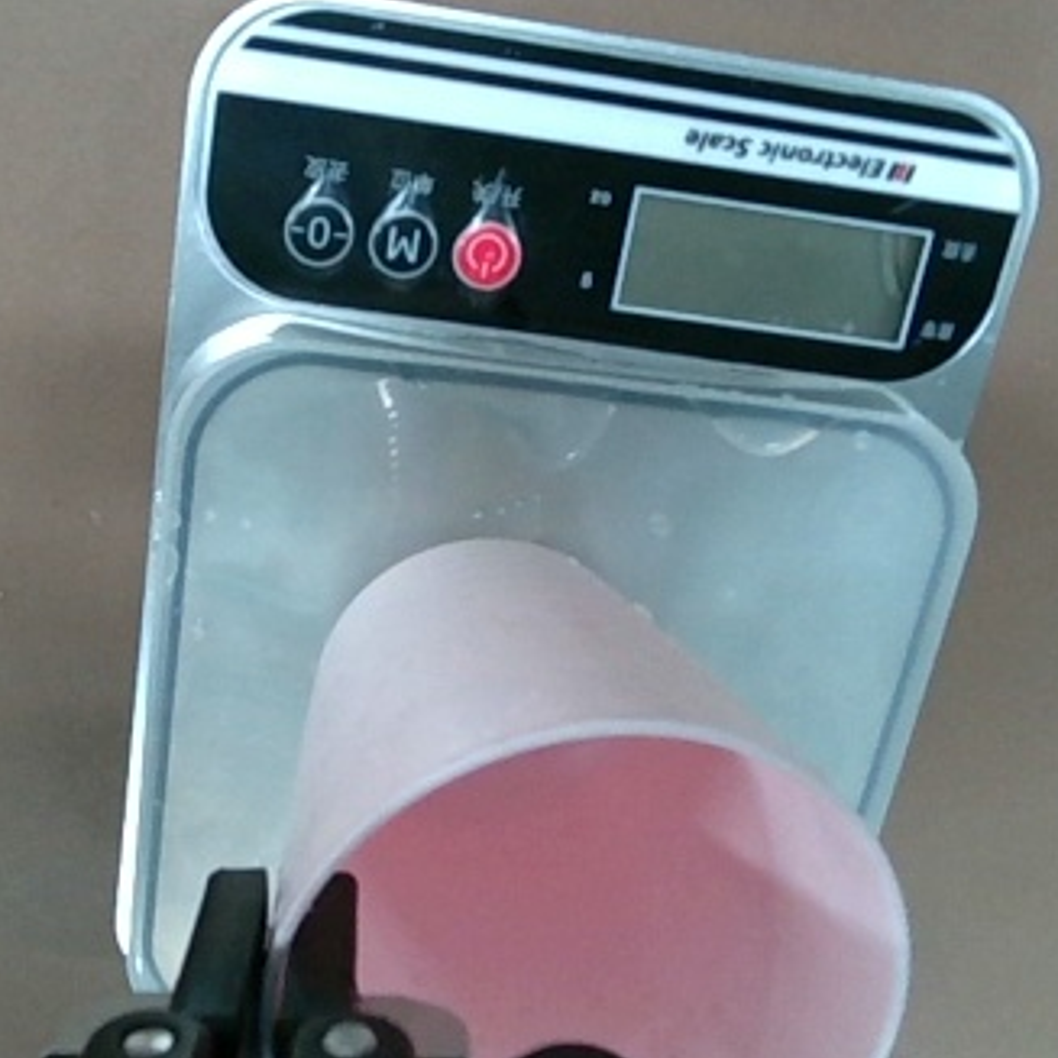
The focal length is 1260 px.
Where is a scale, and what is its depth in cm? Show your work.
Position in the image: (648, 308)
Endpoints: (157, 482), (962, 563)
Apparent span = √((962 - 157)² + (563 - 482)²) = 809 px
Actual span ≈ 14.2 cm
Distance = focal length × actual span / apparent span = 1260 × 14.2 / 809 = 22.1 cm
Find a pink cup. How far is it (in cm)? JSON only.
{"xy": [584, 842], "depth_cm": 21.1}
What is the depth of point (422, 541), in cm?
21.8
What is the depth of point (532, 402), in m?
0.212
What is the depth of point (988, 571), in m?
0.261
